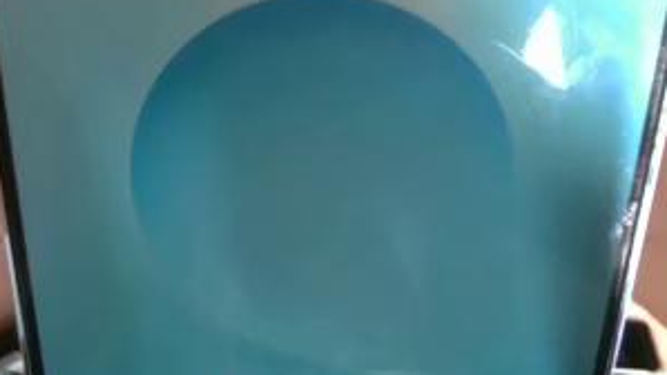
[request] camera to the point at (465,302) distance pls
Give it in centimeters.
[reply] That's 8.0 centimeters.
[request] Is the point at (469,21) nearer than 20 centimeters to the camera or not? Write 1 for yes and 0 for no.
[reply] 1
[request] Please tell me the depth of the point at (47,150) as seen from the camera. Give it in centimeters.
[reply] Estimated at 7.0 centimeters.
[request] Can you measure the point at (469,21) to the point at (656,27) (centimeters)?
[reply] Somewhere around 1.9 centimeters.
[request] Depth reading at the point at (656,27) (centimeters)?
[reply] That's 7.2 centimeters.
